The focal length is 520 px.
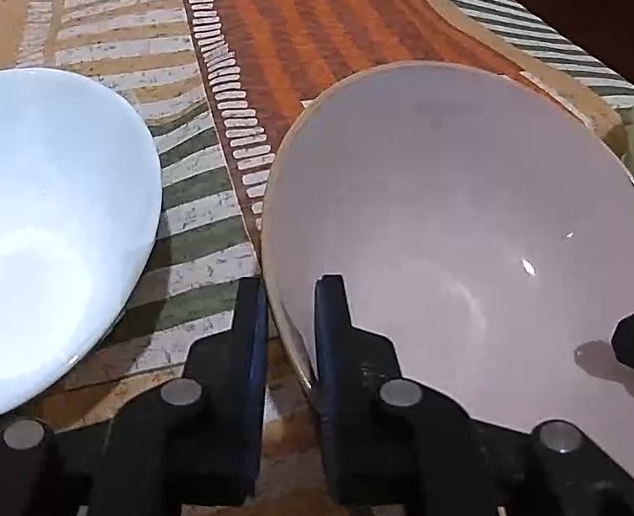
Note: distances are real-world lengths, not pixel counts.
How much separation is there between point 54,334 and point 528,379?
169mm

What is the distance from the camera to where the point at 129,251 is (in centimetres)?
13.5

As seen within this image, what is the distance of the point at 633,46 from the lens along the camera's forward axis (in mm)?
1565

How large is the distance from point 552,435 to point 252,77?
0.210 metres

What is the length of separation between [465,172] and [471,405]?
0.085 meters

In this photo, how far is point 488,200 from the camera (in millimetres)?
192

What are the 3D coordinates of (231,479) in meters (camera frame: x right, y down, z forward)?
(-0.012, 0.034, 0.073)

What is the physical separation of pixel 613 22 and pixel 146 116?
2039mm

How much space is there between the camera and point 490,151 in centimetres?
18.6

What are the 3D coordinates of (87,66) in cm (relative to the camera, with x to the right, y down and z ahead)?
(-11.9, -9.5, 23.5)

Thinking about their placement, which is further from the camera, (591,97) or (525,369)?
(591,97)

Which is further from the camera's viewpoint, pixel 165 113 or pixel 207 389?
pixel 165 113

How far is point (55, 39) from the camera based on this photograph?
244mm

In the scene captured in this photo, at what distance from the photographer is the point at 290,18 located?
10.61 inches

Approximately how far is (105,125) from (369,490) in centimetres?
14.3

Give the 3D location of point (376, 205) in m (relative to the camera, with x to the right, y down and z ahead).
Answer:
(0.020, -0.018, 0.175)

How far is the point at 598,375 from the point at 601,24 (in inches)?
80.43

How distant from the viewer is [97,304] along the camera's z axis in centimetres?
16.7

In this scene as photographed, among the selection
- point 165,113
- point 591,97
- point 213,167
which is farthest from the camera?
point 591,97

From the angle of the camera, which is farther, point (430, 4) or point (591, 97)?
point (430, 4)

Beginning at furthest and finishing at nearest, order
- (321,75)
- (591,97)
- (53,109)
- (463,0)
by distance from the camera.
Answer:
(463,0) > (591,97) > (321,75) > (53,109)

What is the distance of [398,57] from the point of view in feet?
0.846

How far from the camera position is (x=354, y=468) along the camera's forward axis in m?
0.073
